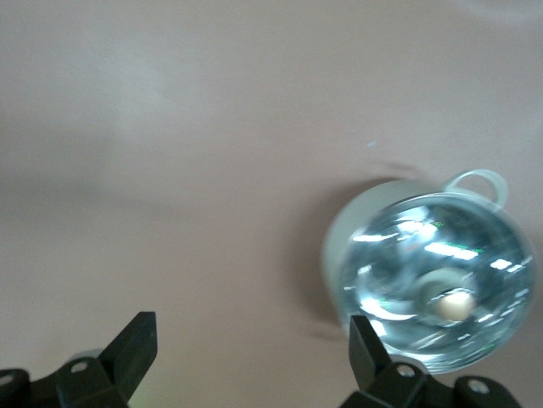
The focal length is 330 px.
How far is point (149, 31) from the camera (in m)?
0.492
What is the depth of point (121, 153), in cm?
52.7
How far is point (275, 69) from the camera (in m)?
0.497
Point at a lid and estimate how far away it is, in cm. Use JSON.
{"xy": [438, 271], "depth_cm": 43.2}
